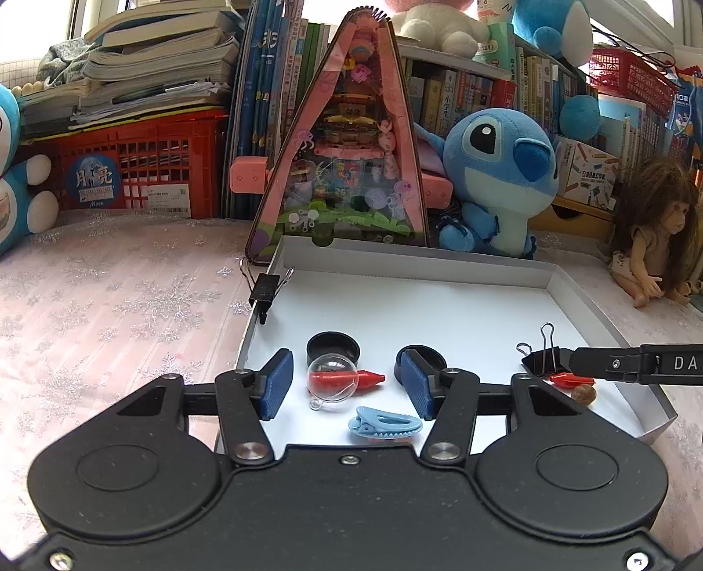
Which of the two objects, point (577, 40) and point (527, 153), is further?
point (577, 40)

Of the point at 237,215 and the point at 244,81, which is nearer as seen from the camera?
the point at 244,81

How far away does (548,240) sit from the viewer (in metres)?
0.424

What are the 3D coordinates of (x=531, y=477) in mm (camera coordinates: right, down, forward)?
(34, 38, 46)

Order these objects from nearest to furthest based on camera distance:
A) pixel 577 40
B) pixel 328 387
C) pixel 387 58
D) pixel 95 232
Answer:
pixel 328 387, pixel 387 58, pixel 95 232, pixel 577 40

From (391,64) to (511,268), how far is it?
0.762 feet

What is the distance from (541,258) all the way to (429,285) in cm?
20.2

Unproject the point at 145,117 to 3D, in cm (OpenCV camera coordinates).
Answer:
(-23.3, -18.2, 28.8)

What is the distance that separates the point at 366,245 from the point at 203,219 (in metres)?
0.204

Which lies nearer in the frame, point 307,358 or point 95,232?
point 307,358

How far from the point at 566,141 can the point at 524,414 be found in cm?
51.3

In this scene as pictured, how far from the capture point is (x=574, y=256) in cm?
41.3

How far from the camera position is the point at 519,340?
9.91 inches

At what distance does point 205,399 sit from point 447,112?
43.7 cm

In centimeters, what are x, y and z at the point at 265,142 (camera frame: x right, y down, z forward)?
(-9.8, -15.8, 35.3)

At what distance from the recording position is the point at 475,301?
0.294m

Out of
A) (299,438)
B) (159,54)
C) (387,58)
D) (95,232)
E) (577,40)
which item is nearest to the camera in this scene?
(299,438)

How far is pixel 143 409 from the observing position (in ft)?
0.240

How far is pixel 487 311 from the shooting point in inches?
11.12

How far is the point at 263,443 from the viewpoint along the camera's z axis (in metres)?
0.062

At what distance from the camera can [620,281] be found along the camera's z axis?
384mm

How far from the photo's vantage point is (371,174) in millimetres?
296

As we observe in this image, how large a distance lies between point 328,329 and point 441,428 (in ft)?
0.574
